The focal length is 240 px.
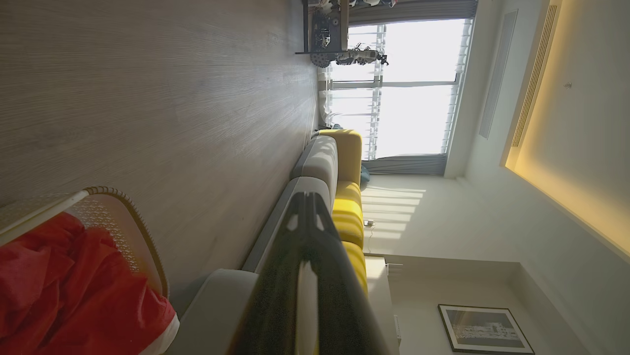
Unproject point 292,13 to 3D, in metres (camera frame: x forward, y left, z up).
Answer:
(2.035, 0.172, 1.340)

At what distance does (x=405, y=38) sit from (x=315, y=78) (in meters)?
1.474

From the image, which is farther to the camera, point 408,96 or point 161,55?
point 408,96

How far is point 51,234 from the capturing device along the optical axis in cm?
32.1

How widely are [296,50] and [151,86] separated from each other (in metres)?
1.872

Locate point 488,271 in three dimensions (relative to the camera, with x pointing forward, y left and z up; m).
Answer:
(2.413, -1.825, -1.058)

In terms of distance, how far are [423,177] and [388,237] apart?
1905 mm

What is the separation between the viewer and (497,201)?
321.2 cm

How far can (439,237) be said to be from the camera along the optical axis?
2.674 m

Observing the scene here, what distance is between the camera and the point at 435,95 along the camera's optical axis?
12.284ft

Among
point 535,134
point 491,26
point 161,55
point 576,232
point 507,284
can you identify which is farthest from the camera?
point 491,26

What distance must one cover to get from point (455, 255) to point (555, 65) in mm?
2393

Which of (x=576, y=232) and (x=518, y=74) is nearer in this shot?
(x=576, y=232)

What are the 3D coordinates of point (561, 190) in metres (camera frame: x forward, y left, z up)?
(2.465, -2.688, -0.225)

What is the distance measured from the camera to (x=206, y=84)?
2.754 feet

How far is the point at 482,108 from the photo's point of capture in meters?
3.640

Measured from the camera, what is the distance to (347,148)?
3058mm

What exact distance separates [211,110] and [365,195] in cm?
287.1

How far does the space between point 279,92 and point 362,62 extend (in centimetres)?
183.4

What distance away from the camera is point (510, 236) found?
8.987 feet

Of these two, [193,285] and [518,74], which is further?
[518,74]

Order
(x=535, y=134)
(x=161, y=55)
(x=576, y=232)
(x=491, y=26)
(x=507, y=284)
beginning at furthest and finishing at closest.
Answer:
(x=491, y=26) → (x=535, y=134) → (x=507, y=284) → (x=576, y=232) → (x=161, y=55)

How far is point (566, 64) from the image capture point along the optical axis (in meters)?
2.387
